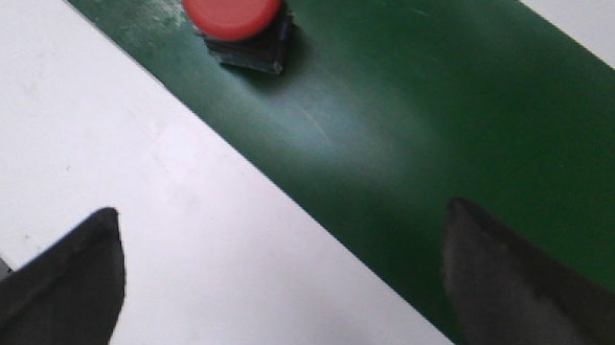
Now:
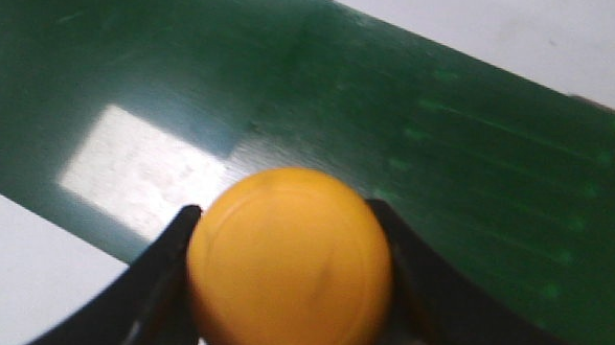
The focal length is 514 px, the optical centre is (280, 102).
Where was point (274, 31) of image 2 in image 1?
[537, 80]
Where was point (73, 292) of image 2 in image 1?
[256, 248]
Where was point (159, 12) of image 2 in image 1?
[424, 31]
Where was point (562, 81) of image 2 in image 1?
out of view
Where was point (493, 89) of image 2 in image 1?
out of view
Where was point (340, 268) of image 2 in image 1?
out of view
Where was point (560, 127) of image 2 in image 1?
out of view
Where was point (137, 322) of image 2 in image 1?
on the gripper
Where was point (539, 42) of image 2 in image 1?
out of view
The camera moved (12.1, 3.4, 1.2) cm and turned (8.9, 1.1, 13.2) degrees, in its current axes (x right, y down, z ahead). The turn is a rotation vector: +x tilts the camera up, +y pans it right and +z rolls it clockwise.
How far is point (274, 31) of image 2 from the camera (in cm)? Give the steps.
Match in image 1: (537, 80)
Lens distortion: small
Corrected for the turn = (537, 80) rotated by (-8.9, -1.1, -13.2) degrees = (521, 103)
Parallax in x = 521 - 274 = 247 px
Pixels from centre = 521 - 280 = 241 px
Depth = (focal length * move right - pixels from centre * move ahead) / parallax = (514 * 12.1 - 241 * 1.2) / 247 = (6219.4 - 289.2) / 247 = 5930.2 / 247 = 24.0 cm
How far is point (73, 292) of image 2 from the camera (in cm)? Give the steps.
Match in image 1: (256, 248)
Lens distortion: small
Corrected for the turn = (256, 248) rotated by (-8.9, -1.1, -13.2) degrees = (290, 341)
Parallax in x = 290 - 73 = 217 px
Pixels from centre = 290 - 280 = 10 px
Depth = (focal length * move right - pixels from centre * move ahead) / parallax = (514 * 12.1 - 10 * 1.2) / 217 = (6219.4 - 12) / 217 = 6207.4 / 217 = 28.6 cm
